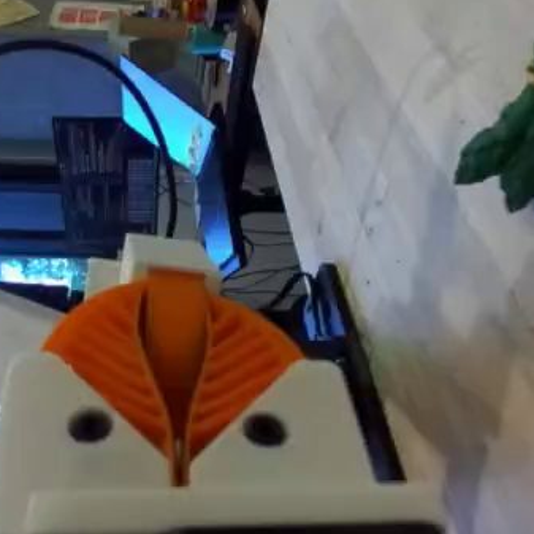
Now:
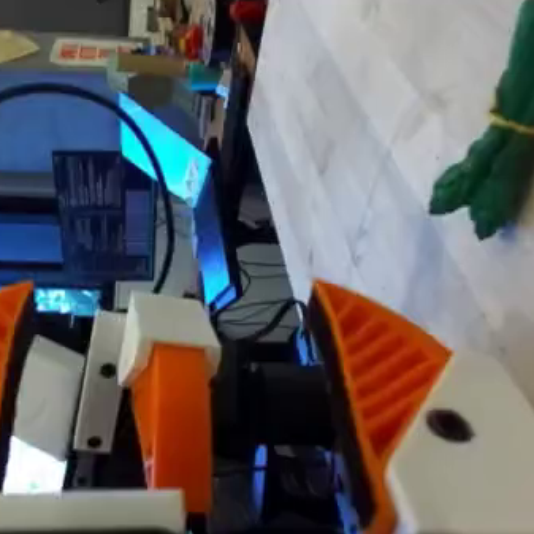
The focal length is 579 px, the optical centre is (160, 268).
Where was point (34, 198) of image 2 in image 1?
[34, 167]
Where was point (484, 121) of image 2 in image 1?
[519, 80]
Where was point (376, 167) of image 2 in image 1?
[392, 133]
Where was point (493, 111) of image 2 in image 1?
[531, 69]
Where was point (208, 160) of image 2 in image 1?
[211, 126]
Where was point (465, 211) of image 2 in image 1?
[494, 180]
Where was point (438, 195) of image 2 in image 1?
[465, 163]
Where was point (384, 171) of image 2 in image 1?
[401, 138]
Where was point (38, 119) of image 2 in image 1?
[38, 85]
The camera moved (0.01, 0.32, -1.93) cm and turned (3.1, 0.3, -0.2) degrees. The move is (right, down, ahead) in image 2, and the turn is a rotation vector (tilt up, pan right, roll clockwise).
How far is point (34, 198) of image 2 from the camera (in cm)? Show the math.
In image 1: (34, 167)
Lens distortion: small
Without the rotation = (34, 167) rotated by (-3.1, -0.3, 0.2) degrees = (32, 198)
Parallax in x = 32 - 34 = -2 px, too small to triangulate
Depth by eye ≈ 329.0 cm
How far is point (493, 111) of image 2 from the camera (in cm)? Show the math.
In image 1: (531, 69)
Lens distortion: small
Without the rotation = (531, 69) rotated by (-3.1, -0.3, 0.2) degrees = (521, 105)
Parallax in x = 521 - 493 = 28 px
Pixels from centre = 521 - 160 = 361 px
Depth = (focal length · move right - pixels from centre · move ahead) / parallax = (579 · 0.01 - 361 · (-1.93)) / 28 = (5.79 - (-696.73)) / 28 = 702.52 / 28 = 25.1 cm
